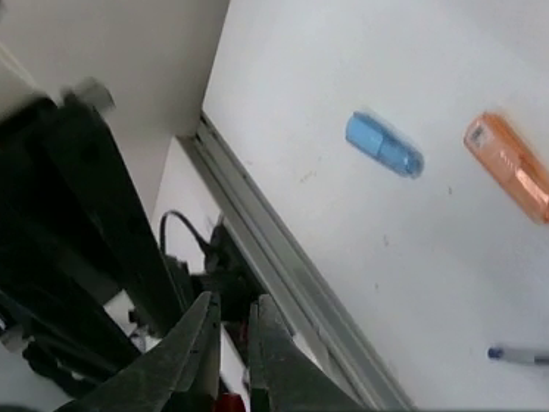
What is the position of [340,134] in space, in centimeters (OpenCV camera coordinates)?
(6.0, -6.5, 53.5)

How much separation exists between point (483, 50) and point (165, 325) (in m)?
0.302

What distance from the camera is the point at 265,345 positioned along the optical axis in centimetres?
10.3

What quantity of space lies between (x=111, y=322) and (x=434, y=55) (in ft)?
1.085

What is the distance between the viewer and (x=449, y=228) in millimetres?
424

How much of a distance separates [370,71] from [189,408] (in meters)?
0.456

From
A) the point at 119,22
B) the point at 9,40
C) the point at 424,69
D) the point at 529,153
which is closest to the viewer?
the point at 529,153

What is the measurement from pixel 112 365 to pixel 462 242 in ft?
0.941

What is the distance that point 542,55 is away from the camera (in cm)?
36.2

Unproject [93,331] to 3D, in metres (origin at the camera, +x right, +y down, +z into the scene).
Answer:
(-0.064, 0.044, 0.199)

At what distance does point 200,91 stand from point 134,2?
160 mm

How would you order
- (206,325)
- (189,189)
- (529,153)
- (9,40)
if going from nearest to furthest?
(206,325), (529,153), (9,40), (189,189)

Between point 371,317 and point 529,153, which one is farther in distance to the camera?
point 371,317

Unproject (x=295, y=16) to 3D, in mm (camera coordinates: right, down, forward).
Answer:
(21, -193, 598)

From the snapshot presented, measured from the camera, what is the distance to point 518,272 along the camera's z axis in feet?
1.230

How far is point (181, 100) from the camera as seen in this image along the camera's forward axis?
83.4 cm

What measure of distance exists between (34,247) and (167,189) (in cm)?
71.0

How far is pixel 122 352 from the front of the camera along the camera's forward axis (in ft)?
0.664

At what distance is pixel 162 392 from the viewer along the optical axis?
0.082m

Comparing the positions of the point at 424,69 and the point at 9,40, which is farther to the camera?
the point at 9,40

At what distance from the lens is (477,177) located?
40.3 cm

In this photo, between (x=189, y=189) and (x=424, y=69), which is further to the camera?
(x=189, y=189)

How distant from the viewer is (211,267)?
0.733 metres
